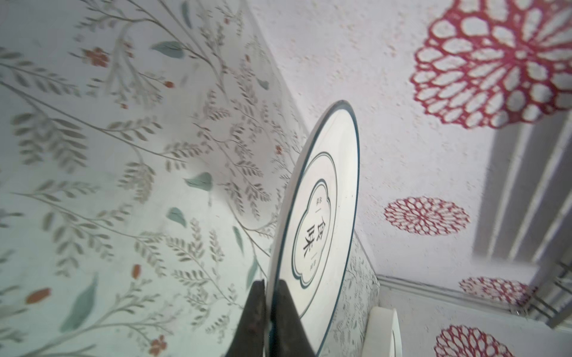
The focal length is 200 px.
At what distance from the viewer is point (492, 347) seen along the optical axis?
2.053 feet

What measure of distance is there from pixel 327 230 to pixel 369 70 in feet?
0.797

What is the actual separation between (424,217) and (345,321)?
301 millimetres

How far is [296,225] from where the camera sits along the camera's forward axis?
11.8 cm

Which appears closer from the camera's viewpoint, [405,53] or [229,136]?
[229,136]

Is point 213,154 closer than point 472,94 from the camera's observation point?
Yes

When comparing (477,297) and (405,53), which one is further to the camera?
(477,297)

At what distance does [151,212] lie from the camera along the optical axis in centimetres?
15.8

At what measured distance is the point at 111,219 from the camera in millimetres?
139

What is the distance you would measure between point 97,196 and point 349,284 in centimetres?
53.0

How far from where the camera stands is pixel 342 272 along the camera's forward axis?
0.679ft

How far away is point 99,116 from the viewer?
0.136 meters

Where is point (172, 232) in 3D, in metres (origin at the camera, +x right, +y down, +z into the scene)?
(-0.085, 0.045, 0.171)

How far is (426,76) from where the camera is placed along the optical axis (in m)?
0.269

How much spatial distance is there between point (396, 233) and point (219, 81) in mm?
615

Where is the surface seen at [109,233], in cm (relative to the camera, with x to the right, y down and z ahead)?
(-11.2, 3.6, 13.8)

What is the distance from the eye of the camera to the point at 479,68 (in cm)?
24.2
